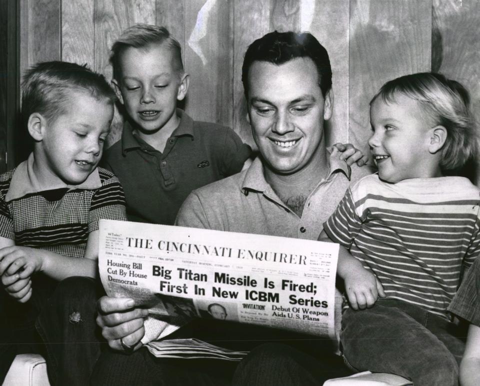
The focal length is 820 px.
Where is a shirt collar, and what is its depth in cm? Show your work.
Location: (263, 186)
Edges: (243, 179), (345, 162)
Span in pixels = √((345 − 243)² + (179 − 162)²) = 103 px
True span ≈ 19.6 cm
Distance from the camera = focal length × true span ÷ span in pixels = 820 × 19.6 ÷ 103 = 156.0 cm
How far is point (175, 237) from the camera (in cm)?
125.8
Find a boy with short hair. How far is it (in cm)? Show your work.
Location: (167, 130)
Edges: (121, 36), (195, 188)
Span in pixels = √((195 − 121)² + (188 − 36)²) = 169 px
True span ≈ 34.5 cm
Distance from the camera = focal length × true span ÷ span in pixels = 820 × 34.5 ÷ 169 = 167.4 cm
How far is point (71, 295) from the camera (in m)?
1.327
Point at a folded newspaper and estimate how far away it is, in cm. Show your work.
Location: (216, 282)
Edges: (100, 270), (334, 292)
Span in pixels = √((334 − 100)² + (292 − 270)²) = 235 px
True span ≈ 35.7 cm
Distance from the camera = focal length × true span ÷ span in pixels = 820 × 35.7 ÷ 235 = 124.6 cm
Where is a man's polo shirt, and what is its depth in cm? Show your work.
Location: (264, 204)
Edges: (177, 216), (372, 171)
Span in pixels = √((372 − 177)² + (216 − 171)²) = 200 px
True span ≈ 37.9 cm
Distance from the camera = focal length × true span ÷ span in pixels = 820 × 37.9 ÷ 200 = 155.4 cm
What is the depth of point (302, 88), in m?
1.499
